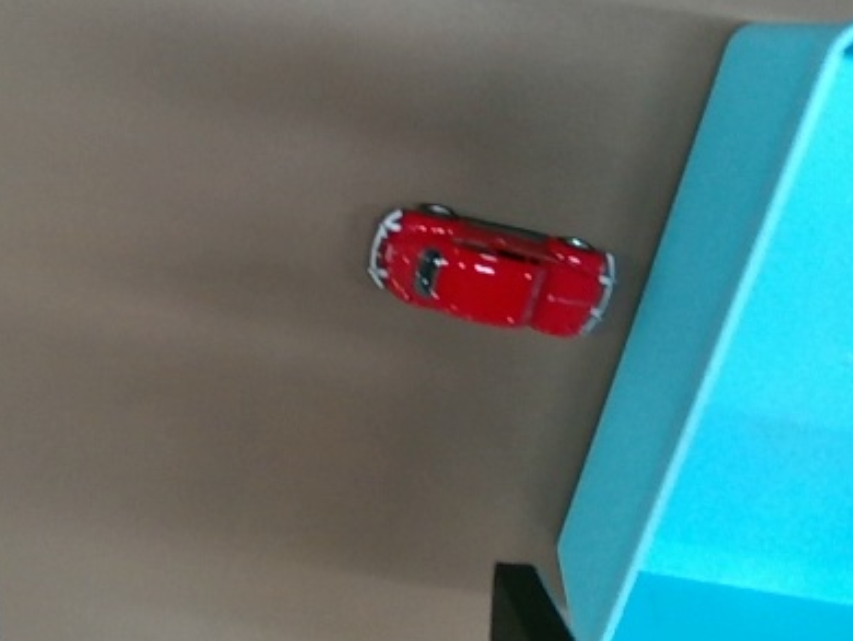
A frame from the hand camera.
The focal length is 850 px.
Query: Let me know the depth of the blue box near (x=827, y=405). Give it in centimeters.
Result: Approximately 44.0 centimeters
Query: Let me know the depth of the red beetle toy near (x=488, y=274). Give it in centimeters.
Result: Approximately 38.5 centimeters
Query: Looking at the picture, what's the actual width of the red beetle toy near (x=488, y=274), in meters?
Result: Approximately 0.047 meters
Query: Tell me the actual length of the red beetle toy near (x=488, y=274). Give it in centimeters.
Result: Approximately 11.7 centimeters
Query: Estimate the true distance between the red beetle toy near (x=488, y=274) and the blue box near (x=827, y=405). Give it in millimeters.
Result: Approximately 210 millimeters
